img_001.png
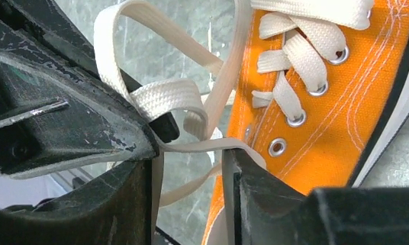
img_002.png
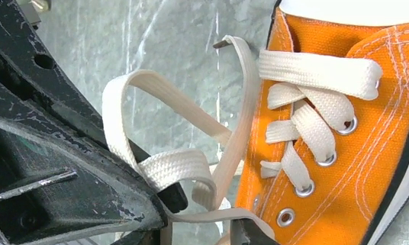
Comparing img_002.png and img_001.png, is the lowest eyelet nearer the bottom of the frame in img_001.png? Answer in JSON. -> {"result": "no"}
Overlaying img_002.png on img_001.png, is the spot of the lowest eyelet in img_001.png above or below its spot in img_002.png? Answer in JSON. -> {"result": "above"}
